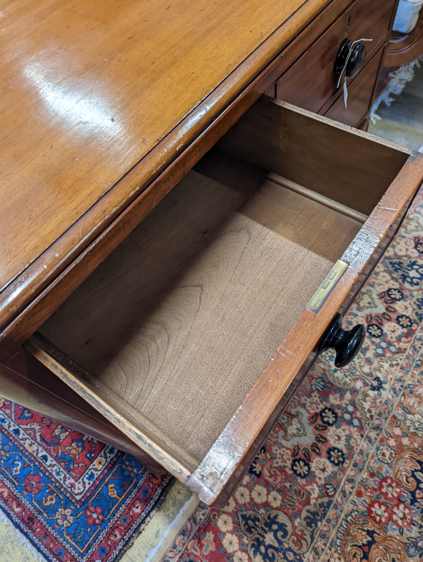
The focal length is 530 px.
| measured depth of the white string tag at (345, 67) | 68.0 cm. |
| 3D dist the white string tag at (345, 67) to the black wooden knob at (342, 341) | 37.7 cm. |
| 3D dist point (164, 419) to point (54, 215) | 23.5 cm. |
| foreground pick, point (84, 338) vs point (199, 120) | Point (199, 120). |
| the black wooden knob at (342, 341) depth estimate | 51.5 cm. |
| point (54, 215)/point (164, 419) farther from lens | Point (164, 419). |
